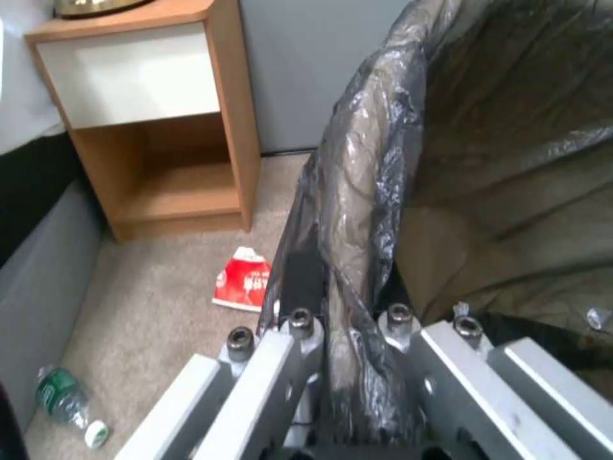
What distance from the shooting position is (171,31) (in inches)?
24.88

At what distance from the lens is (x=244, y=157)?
88.9 centimetres

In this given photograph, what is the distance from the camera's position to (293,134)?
1124 mm

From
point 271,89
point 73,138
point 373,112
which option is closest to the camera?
point 373,112

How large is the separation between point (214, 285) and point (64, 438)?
0.36 metres

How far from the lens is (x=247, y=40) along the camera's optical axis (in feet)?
3.14

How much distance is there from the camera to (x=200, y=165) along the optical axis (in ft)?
3.38

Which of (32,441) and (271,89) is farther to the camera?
(271,89)

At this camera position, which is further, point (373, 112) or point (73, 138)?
point (73, 138)

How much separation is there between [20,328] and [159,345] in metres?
0.24

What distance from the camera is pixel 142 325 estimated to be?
0.74 metres

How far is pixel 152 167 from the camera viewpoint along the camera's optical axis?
3.426 ft

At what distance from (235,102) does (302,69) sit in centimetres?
29.2

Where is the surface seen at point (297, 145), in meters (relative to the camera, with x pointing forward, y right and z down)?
(1.146, -0.029, -0.239)

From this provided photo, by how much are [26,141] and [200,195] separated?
15.67 inches

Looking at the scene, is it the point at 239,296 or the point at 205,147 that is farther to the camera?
the point at 205,147

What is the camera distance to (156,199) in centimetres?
93.2

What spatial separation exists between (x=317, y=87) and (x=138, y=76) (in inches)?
21.56

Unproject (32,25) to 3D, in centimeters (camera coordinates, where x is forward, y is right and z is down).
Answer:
(63.5, -55.7, -31.6)

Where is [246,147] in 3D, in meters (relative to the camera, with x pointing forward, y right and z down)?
(0.922, -0.173, -0.187)

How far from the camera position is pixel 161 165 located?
1.05 metres

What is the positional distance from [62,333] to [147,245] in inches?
11.12

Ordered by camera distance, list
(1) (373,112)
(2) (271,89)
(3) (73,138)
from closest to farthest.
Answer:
(1) (373,112), (3) (73,138), (2) (271,89)
